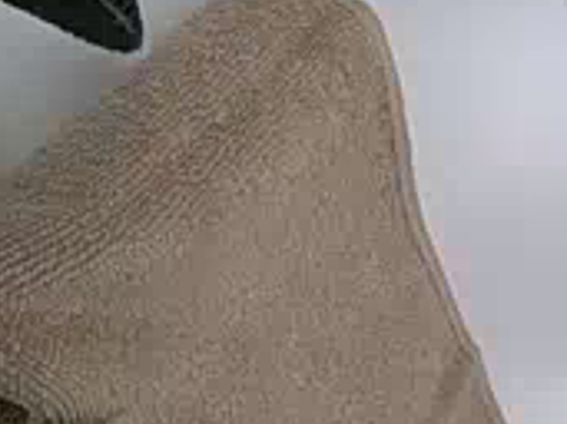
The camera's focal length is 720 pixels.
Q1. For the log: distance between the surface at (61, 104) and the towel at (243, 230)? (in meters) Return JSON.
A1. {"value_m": 0.060}

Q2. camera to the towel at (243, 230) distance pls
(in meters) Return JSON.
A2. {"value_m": 0.221}

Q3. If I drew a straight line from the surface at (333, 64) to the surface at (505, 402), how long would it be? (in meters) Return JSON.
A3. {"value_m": 0.266}

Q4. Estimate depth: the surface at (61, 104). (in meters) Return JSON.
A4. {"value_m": 0.215}

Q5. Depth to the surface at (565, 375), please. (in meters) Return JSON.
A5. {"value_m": 0.478}

